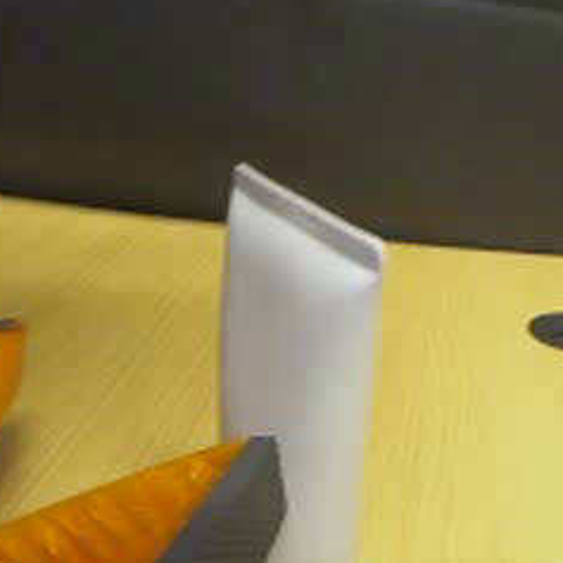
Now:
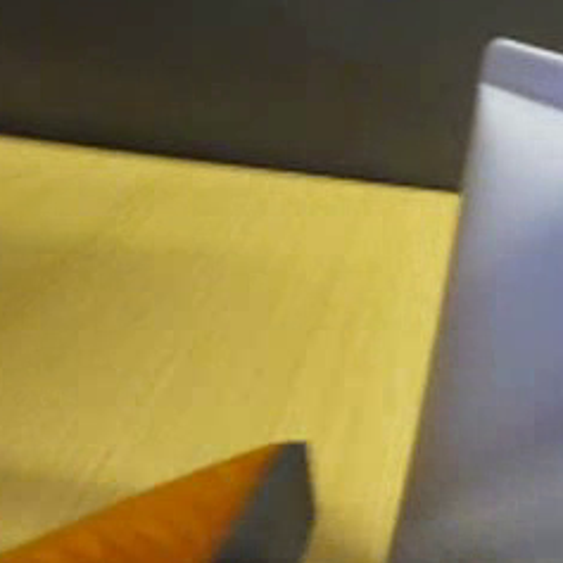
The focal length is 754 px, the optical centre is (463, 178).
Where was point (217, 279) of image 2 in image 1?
[158, 312]
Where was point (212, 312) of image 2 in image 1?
[152, 337]
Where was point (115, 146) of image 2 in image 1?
[81, 204]
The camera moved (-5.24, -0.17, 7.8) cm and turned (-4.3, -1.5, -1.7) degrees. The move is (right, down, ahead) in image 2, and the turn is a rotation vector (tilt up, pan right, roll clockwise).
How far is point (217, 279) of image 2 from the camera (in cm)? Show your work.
Match in image 1: (158, 312)
Lens distortion: too large to triangulate
Estimated depth ≈ 33.0 cm
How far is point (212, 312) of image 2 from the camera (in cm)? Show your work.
Match in image 1: (152, 337)
Lens distortion: too large to triangulate
Estimated depth ≈ 30.4 cm
